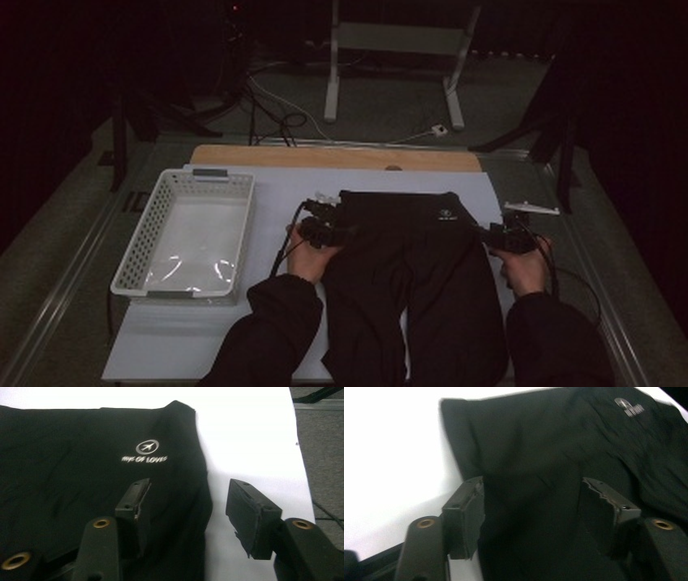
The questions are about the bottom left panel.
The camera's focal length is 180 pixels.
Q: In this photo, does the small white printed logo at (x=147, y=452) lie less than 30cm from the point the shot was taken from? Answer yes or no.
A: Yes.
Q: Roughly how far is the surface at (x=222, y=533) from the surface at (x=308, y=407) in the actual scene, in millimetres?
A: It's about 1187mm.
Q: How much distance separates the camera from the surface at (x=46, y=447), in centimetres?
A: I'd estimate 21.4cm.
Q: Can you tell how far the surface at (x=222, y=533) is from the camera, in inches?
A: About 5.3in.
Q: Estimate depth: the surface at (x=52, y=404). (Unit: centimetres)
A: About 26.4cm from the camera.
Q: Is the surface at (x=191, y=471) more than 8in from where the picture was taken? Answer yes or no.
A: No.
